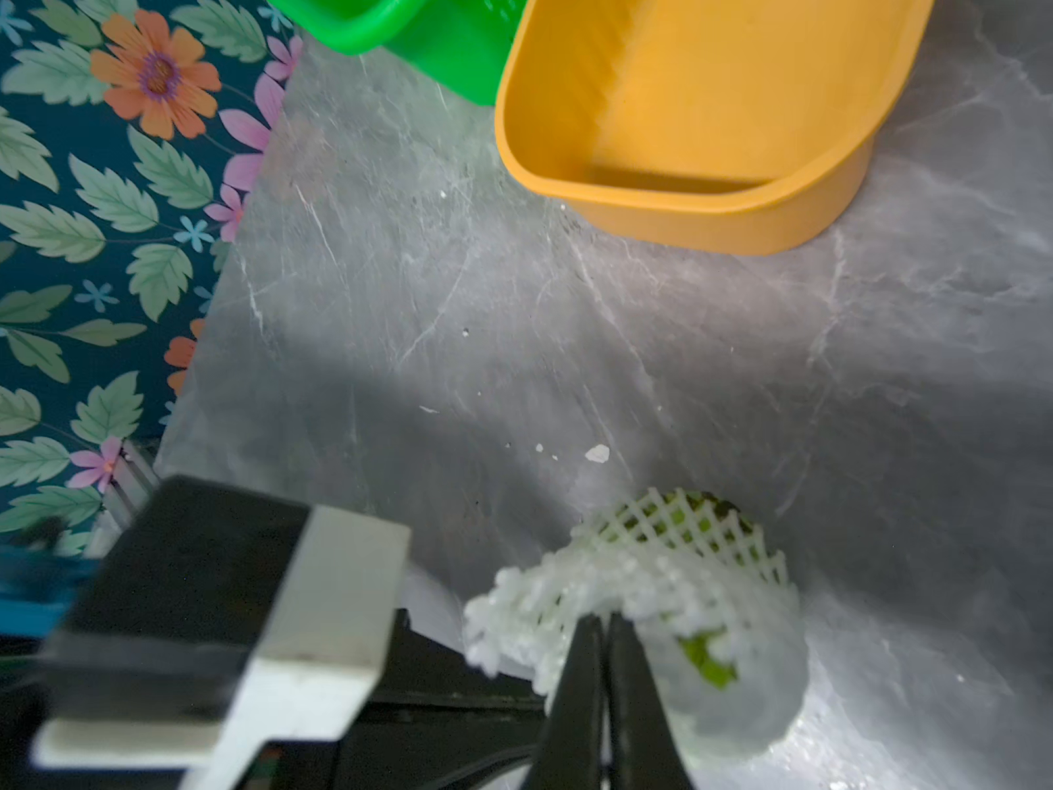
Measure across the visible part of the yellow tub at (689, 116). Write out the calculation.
Physical size ≈ 14.9 cm
Edge pixels: (495, 127), (878, 127)
Apparent size = 878 - 495 = 383 px
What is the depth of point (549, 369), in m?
0.246
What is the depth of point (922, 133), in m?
0.181
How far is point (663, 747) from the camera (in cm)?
6.1
